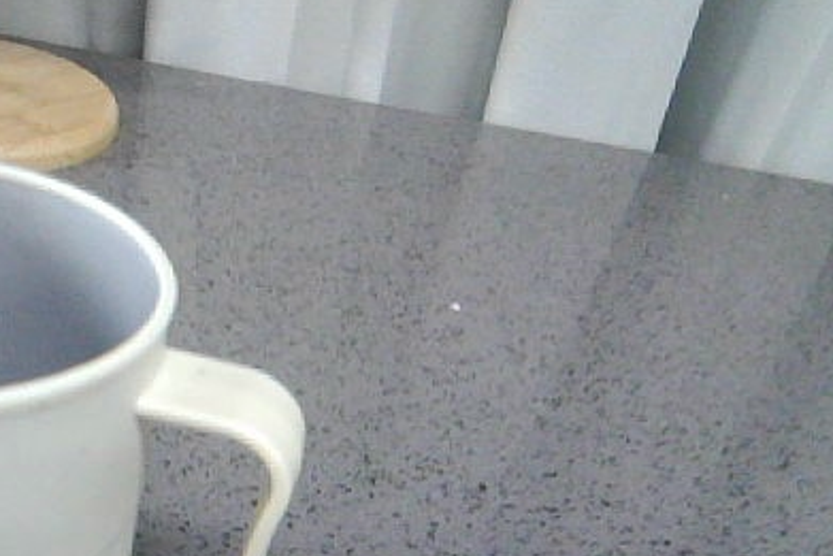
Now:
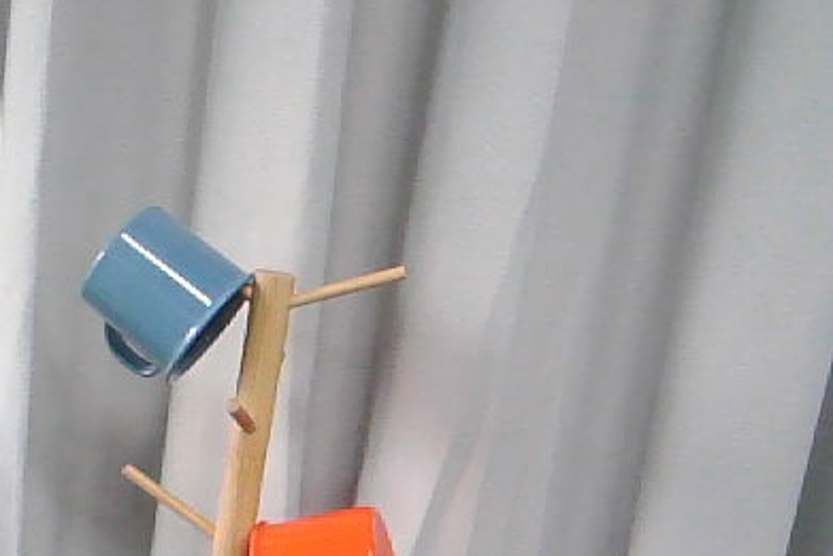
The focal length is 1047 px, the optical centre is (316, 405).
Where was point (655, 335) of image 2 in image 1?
out of view
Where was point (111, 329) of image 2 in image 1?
out of view
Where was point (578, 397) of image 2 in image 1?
out of view
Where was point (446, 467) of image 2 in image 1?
out of view
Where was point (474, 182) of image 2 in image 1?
out of view
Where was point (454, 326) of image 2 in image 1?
out of view
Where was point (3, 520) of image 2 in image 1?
out of view
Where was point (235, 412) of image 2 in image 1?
out of view
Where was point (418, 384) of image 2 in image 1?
out of view
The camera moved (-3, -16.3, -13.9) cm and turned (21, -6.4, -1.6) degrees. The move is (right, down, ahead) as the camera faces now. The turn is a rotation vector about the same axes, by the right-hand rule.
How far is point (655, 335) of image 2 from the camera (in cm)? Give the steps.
In image 1: out of view, so can't triangulate
Estimated depth ≈ 65.1 cm
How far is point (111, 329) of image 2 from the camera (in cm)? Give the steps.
In image 1: out of view, so can't triangulate
Estimated depth ≈ 57.9 cm
